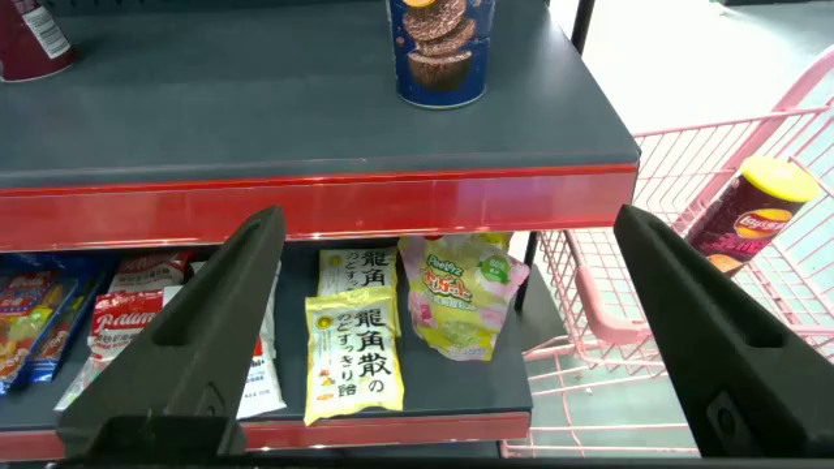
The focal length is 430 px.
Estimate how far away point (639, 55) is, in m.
2.23
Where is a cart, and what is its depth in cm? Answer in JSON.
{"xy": [609, 334], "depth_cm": 39.8}
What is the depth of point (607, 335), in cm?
40.0
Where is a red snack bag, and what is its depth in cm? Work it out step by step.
Pixel: (154, 271)
Edge pixels: (115, 275), (185, 269)
Span in the image = sqrt((185 - 115)^2 + (275 - 269)^2) = 70 px
Actual span: about 11.0 cm
Depth = focal length * actual span / span in the image = 430 * 11.0 / 70 = 67.6 cm
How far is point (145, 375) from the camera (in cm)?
7.1
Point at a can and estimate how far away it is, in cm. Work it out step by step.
Pixel: (769, 193)
Edge pixels: (727, 187), (776, 234)
Span in the image = sqrt((776 - 727)^2 + (234 - 187)^2) = 68 px
Actual span: about 7.1 cm
Depth = focal length * actual span / span in the image = 430 * 7.1 / 68 = 44.9 cm
